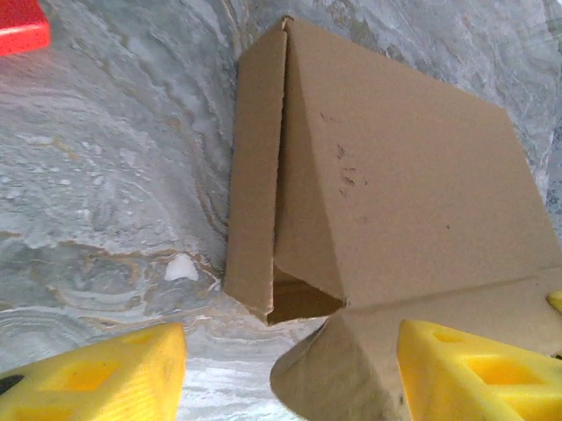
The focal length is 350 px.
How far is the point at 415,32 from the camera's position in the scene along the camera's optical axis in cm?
33.6

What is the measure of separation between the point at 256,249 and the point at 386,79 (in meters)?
0.138

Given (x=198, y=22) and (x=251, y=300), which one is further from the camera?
(x=198, y=22)

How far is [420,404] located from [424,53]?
35.5 centimetres

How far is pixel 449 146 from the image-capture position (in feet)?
0.792

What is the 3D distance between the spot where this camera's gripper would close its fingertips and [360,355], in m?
0.055

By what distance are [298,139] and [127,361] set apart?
134 millimetres

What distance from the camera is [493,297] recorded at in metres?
0.204

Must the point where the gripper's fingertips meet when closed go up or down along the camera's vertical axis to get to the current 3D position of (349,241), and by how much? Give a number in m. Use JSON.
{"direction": "up", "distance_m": 0.021}

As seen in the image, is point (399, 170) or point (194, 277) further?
point (194, 277)

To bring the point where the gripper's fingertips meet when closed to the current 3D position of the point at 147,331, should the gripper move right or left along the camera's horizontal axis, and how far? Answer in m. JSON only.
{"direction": "left", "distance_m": 0.035}

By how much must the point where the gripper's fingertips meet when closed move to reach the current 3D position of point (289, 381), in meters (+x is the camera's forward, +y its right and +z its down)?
(0.053, 0.000, 0.038)

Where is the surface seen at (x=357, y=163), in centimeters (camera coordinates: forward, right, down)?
(18.3, 3.8, -2.5)

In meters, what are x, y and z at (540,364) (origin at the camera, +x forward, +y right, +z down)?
(0.065, 0.049, 0.029)

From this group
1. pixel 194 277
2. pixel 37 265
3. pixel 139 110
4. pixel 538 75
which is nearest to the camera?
pixel 37 265

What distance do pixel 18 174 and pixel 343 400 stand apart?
0.604ft

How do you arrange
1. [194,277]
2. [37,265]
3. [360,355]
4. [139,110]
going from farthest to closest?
[194,277]
[139,110]
[37,265]
[360,355]

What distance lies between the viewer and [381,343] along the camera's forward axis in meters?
0.141

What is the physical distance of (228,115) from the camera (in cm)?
23.1

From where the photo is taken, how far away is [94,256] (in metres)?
0.191

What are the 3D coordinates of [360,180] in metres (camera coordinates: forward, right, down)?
(0.180, 0.039, -0.016)

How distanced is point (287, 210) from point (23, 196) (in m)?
0.133

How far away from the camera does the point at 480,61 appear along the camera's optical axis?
0.408 meters

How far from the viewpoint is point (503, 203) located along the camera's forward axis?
0.860 feet

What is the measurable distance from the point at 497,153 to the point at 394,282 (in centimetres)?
18.6

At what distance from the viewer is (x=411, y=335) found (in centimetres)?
8.3

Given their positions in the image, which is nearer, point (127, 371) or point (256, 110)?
point (127, 371)
